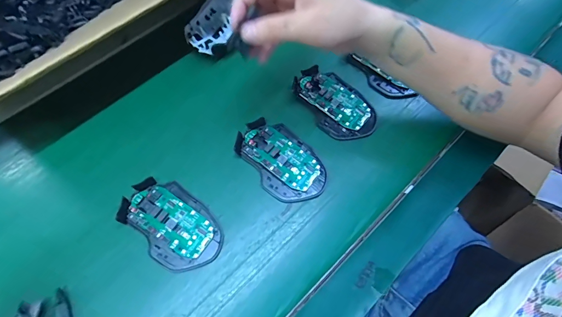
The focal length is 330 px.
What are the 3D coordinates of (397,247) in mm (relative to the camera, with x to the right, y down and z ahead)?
(132, 100, 372)

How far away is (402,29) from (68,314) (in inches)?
16.58

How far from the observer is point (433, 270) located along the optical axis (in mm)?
474

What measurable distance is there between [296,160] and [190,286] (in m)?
0.179

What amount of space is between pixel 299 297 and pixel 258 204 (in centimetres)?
10.9

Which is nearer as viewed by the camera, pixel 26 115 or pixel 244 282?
pixel 244 282

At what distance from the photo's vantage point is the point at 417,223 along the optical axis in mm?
390

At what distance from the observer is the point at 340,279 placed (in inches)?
13.88

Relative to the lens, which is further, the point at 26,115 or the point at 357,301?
the point at 26,115

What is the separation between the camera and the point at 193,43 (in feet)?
1.451

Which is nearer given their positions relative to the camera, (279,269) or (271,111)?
(279,269)

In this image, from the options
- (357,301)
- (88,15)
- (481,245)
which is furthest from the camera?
(481,245)

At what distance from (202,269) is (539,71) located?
393 mm

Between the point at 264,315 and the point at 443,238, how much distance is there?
313 millimetres

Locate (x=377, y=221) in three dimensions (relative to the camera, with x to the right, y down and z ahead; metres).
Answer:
(0.113, 0.073, 0.385)

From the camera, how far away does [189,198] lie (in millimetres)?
377

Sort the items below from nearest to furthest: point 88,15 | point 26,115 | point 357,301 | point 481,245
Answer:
point 357,301
point 88,15
point 26,115
point 481,245

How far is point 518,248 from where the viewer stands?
57.3 cm

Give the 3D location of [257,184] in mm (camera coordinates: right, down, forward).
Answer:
(-28, 30, 389)

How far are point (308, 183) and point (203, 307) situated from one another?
17.2cm

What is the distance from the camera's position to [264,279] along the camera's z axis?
13.71 inches

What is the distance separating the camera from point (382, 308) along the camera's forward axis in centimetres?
44.9

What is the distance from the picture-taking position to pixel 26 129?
17.50 inches
